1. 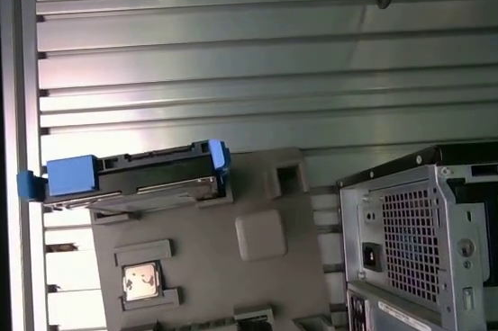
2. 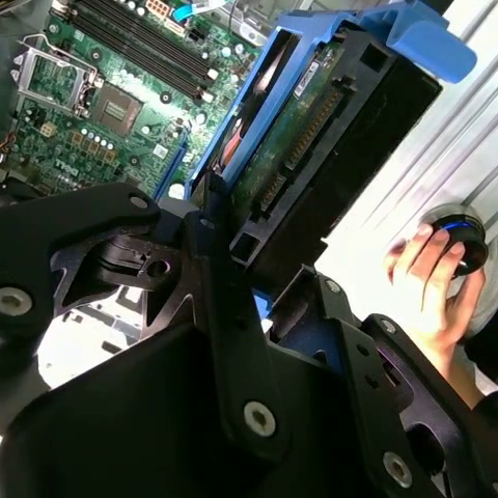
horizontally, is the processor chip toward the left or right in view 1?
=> left
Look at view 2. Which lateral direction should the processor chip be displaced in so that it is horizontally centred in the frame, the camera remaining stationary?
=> right
